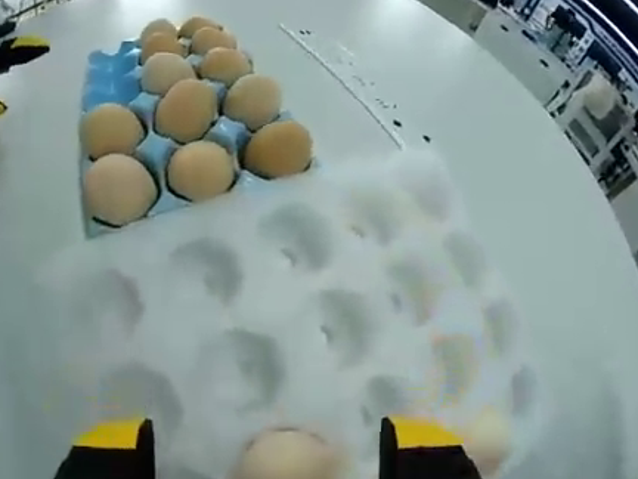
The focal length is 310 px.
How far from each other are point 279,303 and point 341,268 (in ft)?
0.132

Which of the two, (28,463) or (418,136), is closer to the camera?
(28,463)

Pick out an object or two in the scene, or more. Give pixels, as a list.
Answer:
- clear egg tray (293, 311)

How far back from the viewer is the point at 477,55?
0.582 meters

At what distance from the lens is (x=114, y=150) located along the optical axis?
6.21 inches

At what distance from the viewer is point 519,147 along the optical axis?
38.5cm

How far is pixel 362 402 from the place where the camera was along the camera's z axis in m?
0.137

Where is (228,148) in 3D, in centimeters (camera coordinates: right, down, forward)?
(-5.5, -5.8, 18.4)

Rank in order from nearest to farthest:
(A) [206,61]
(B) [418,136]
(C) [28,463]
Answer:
(C) [28,463]
(A) [206,61]
(B) [418,136]

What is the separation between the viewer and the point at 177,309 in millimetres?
131

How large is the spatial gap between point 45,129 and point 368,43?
0.428 metres

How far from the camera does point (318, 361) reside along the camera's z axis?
0.141 meters

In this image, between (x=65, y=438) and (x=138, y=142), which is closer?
(x=65, y=438)

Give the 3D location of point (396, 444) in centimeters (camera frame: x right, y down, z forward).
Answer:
(2.8, 6.4, 8.2)

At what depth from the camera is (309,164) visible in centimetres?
19.2

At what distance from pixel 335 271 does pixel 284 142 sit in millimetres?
80

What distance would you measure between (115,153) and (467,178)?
306 mm

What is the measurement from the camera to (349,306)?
0.159 meters
